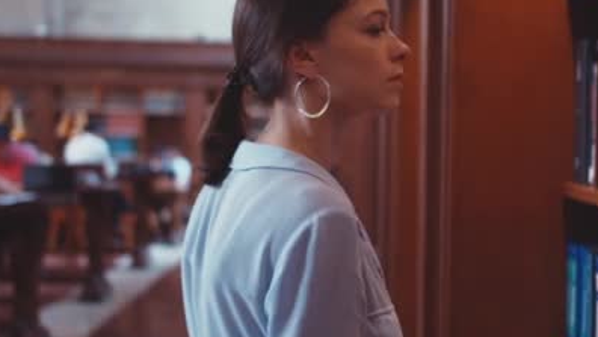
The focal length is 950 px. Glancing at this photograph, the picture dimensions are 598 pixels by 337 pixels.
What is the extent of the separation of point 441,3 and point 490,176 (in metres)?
0.43

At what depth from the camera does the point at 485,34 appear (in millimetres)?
1992

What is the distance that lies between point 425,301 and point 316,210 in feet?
4.08

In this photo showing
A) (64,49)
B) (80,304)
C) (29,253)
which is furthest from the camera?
(64,49)

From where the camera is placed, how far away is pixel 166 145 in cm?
1258

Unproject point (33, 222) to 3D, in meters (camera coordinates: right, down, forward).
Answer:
(-1.63, 0.33, 5.97)

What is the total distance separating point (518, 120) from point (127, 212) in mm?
8880

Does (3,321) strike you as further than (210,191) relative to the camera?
Yes

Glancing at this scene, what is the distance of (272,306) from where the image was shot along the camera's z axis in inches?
44.0

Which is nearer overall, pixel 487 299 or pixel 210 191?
pixel 210 191

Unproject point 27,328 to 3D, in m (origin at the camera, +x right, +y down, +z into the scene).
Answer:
(-1.62, 0.96, 5.81)

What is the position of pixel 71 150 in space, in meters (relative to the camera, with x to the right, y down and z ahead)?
(-2.43, -0.20, 10.32)

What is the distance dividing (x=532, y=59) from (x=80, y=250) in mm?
9422

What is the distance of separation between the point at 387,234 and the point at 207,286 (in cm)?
357

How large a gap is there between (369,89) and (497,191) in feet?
2.63

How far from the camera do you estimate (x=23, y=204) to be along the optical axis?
577 cm

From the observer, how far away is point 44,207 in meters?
6.09

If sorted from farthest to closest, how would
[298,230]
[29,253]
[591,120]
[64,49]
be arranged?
[64,49] > [29,253] > [591,120] > [298,230]

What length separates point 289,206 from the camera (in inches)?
44.7

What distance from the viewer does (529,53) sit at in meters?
1.99

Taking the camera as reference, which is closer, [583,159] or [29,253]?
[583,159]

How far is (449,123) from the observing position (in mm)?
2014

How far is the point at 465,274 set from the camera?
79.0 inches
